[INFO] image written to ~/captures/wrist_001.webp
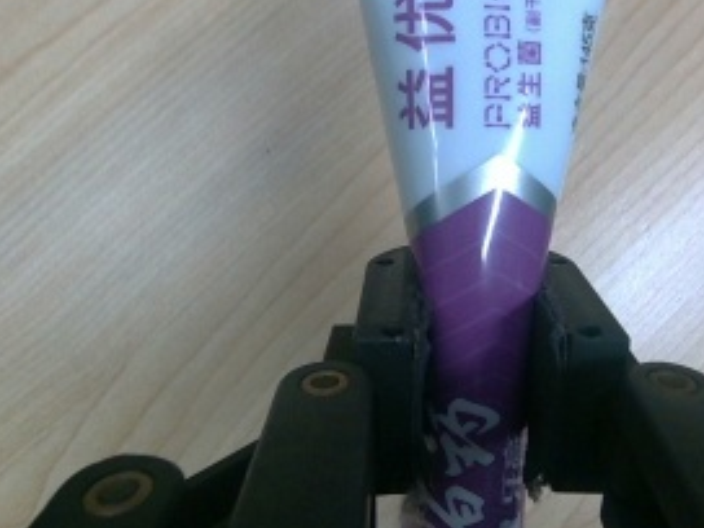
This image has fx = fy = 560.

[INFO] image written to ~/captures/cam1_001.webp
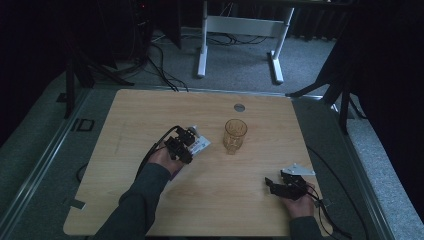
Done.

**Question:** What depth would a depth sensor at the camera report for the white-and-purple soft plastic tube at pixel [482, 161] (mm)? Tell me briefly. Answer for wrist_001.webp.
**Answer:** Roughly 77 mm from the viewpoint.

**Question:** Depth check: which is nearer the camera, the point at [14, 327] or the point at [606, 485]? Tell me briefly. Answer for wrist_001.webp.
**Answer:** It looks like the point at [606, 485] is nearer.

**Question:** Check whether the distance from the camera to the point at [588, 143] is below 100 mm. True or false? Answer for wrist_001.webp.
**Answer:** False

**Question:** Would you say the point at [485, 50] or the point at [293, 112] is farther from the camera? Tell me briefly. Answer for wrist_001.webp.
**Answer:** The more distant is the point at [293, 112].

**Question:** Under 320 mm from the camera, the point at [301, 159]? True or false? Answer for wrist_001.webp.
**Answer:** True

